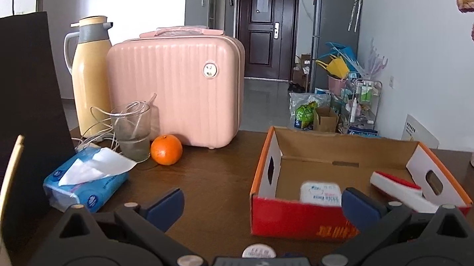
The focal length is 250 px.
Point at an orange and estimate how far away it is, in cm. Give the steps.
Location: (166, 148)
Edges: (166, 134), (166, 165)
Span in pixels = 165 − 134 = 31 px
Real span ≈ 5.9 cm
Distance from the camera = focal length × real span ÷ span in pixels = 250 × 5.9 ÷ 31 = 47.6 cm
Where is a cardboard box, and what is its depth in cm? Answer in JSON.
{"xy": [293, 158], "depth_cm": 50.7}
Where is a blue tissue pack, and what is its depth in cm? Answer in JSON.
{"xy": [92, 194], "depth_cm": 29.6}
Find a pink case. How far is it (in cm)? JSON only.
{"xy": [195, 73], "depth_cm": 45.3}
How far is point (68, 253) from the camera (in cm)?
4.8
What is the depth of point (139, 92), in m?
0.476
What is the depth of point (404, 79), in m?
1.491
